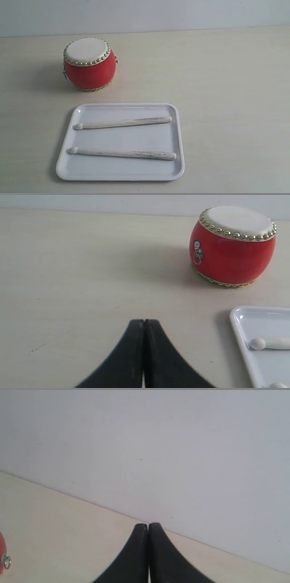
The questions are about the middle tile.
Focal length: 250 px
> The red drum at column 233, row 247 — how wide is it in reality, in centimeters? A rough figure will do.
About 13 cm across.
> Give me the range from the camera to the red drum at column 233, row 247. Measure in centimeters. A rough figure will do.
Roughly 39 cm.
